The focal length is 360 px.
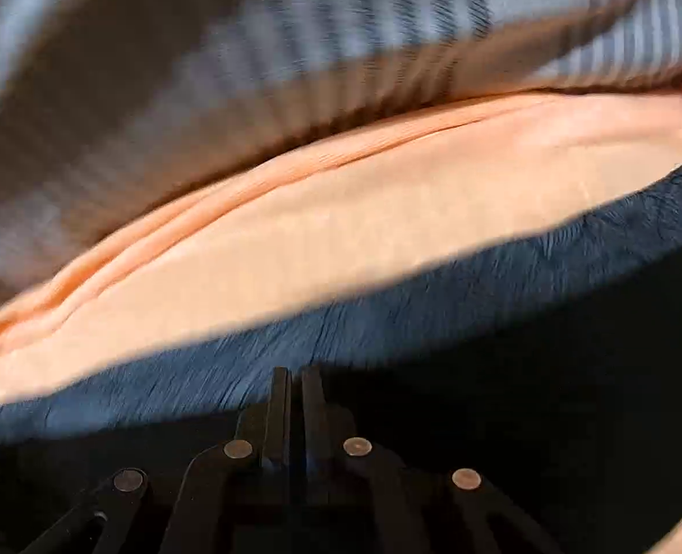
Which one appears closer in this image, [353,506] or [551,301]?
[353,506]

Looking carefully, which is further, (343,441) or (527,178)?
(527,178)

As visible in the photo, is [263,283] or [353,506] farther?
[263,283]

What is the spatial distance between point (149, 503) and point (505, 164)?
16.6 centimetres

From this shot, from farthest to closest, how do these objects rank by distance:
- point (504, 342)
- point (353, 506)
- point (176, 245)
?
1. point (176, 245)
2. point (504, 342)
3. point (353, 506)

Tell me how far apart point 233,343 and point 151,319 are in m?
0.050

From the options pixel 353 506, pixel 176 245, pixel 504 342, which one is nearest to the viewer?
pixel 353 506

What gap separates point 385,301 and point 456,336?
0.030 meters

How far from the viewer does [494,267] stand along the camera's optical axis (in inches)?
4.97

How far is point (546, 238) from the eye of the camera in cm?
12.5

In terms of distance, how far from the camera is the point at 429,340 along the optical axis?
0.404 feet

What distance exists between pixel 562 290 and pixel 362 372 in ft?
0.277

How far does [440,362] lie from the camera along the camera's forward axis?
119 millimetres

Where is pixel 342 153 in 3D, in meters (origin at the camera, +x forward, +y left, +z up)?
(0.148, -0.002, 0.054)

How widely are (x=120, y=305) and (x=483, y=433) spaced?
17.7 cm

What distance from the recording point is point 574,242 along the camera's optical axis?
12.2cm

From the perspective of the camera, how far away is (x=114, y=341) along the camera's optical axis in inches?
6.00

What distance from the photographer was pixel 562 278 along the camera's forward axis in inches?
4.68

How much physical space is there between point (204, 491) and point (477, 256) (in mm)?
119

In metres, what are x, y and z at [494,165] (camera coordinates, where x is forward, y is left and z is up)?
(0.134, -0.067, 0.047)

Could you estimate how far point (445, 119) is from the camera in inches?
5.58

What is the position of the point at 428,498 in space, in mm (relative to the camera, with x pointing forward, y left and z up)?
(63, -21, -47)

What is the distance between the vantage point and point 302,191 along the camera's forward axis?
152mm
